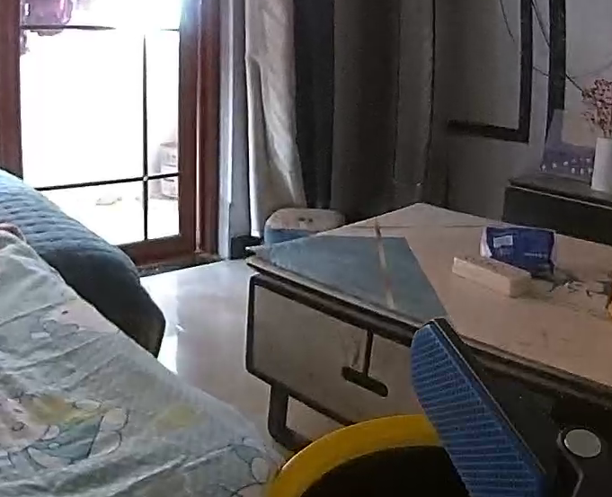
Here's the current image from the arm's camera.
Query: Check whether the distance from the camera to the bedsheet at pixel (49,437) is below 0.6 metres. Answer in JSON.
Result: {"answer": true}
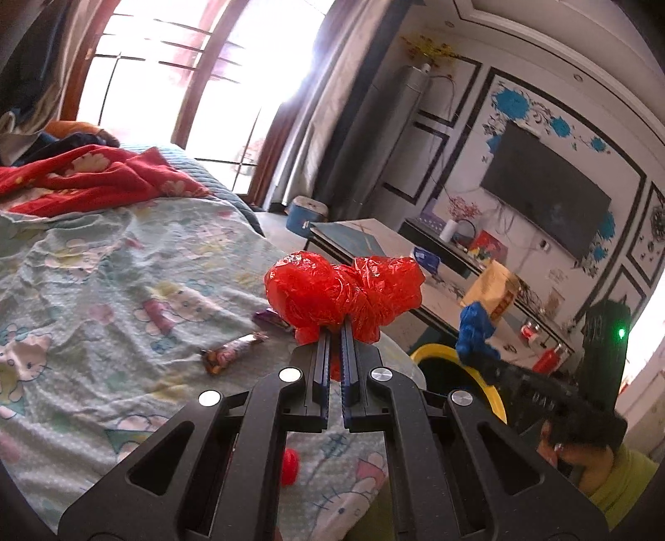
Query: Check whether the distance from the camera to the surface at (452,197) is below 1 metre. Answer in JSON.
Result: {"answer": false}
